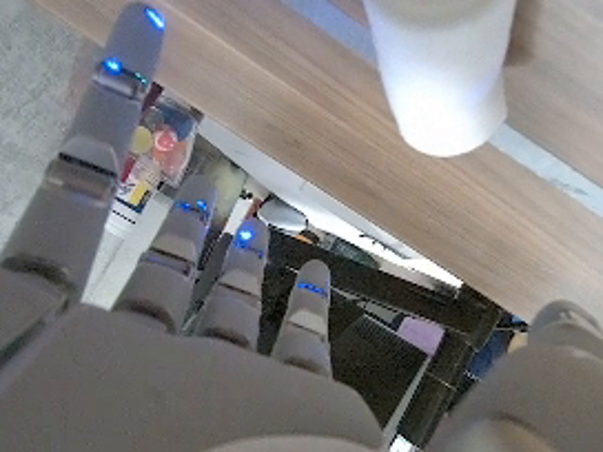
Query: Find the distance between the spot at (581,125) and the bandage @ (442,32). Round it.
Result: 7 cm
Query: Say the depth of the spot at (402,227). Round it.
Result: 38 cm, roughly.
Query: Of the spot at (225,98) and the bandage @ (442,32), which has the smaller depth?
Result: The bandage @ (442,32), I think.
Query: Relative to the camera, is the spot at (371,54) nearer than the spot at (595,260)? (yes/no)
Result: yes
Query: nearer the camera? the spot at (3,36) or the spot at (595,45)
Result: The spot at (595,45), by the look of it.
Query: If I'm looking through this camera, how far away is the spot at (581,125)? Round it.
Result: About 15 cm from the camera.
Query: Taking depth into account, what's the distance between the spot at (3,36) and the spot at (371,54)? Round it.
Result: That's roughly 41 cm.
